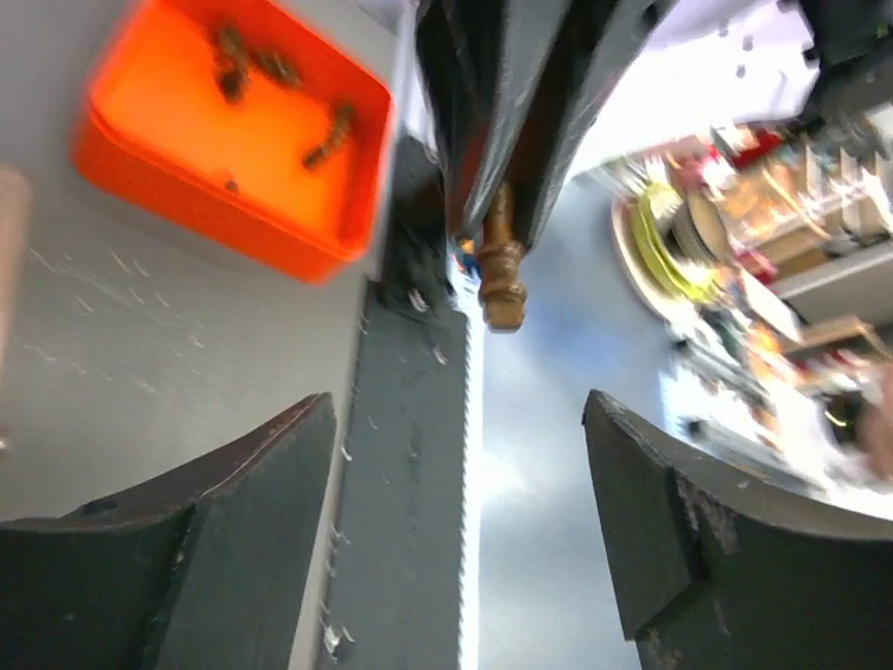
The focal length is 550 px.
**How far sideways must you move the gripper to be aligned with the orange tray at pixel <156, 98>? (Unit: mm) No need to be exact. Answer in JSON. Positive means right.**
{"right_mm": -214}

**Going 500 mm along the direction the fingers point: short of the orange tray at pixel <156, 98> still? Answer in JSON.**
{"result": false}

